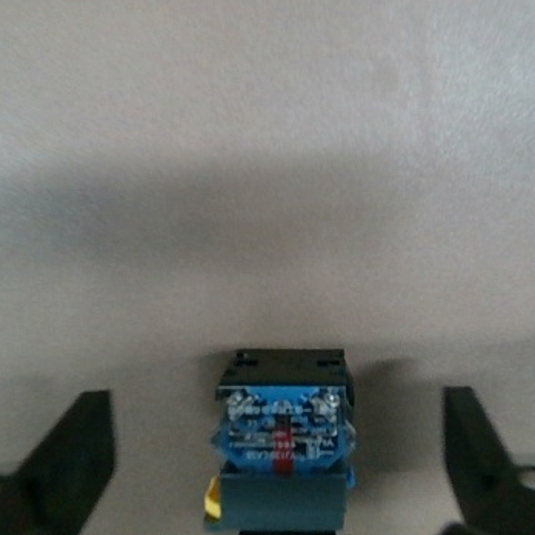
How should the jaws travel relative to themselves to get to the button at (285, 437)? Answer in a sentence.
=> It's 3 mm to the right, 2 mm down and 15 mm back.
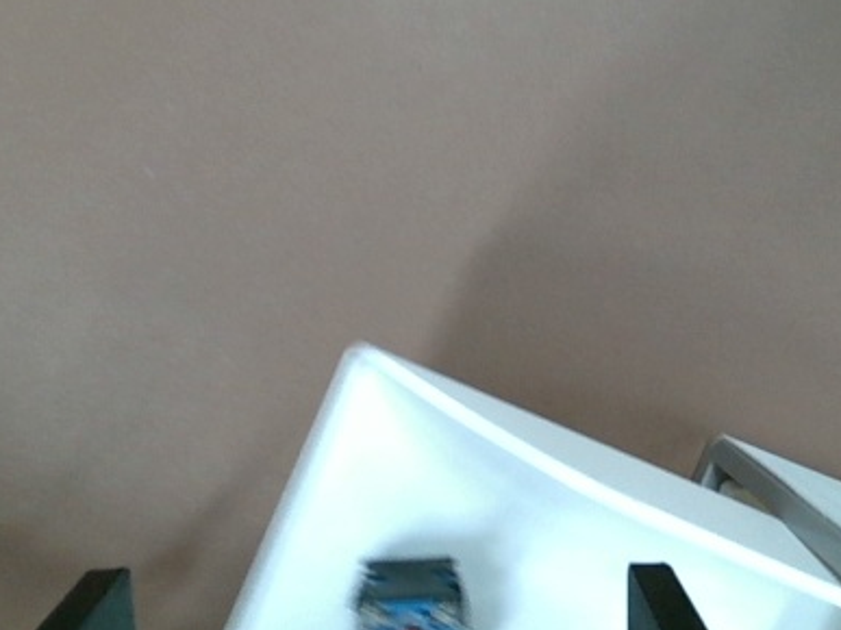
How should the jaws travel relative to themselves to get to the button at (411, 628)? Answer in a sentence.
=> It's 4 mm to the right, 73 mm down and 111 mm forward.
